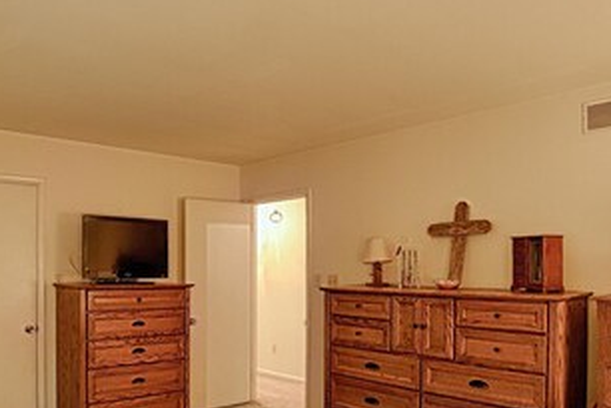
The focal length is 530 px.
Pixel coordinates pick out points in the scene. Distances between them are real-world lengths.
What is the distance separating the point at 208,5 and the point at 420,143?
2.34 meters

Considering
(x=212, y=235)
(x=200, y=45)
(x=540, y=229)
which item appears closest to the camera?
(x=200, y=45)

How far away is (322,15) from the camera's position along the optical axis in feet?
7.76

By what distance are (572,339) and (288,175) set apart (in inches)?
107

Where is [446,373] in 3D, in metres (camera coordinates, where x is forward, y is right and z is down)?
(3.29, 0.82, 1.03)

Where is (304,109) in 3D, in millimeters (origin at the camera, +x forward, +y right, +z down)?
(3669, -40, -601)

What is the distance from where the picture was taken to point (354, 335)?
12.2ft

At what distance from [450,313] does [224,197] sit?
276 cm

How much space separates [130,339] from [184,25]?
2506 millimetres

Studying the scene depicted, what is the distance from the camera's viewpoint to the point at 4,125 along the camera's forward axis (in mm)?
3733

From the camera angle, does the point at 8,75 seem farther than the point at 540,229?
No

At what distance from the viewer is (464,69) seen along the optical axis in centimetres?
311

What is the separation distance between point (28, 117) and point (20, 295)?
138 centimetres

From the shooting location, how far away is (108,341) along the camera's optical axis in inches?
148

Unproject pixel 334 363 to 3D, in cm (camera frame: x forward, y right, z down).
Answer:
(379, 19, 115)

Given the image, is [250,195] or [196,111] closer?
[196,111]

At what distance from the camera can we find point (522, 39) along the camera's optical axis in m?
2.76

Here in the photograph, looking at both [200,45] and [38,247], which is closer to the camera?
[200,45]

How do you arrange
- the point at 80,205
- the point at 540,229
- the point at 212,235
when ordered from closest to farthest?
the point at 540,229
the point at 80,205
the point at 212,235

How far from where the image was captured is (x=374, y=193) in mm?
4397

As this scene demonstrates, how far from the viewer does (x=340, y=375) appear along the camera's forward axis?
374 cm

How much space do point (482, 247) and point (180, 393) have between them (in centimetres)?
253

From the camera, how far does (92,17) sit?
7.28ft
